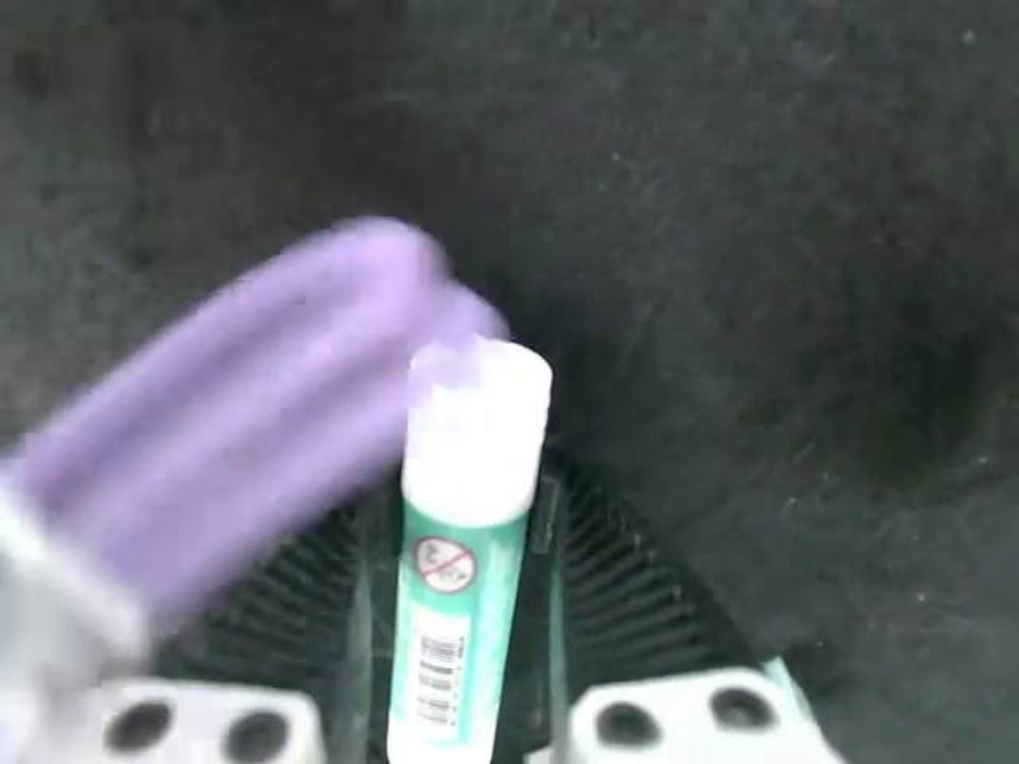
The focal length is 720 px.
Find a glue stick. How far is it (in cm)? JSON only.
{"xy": [475, 425], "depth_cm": 10.5}
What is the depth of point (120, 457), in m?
0.109
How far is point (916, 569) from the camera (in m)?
0.129
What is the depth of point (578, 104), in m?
0.097
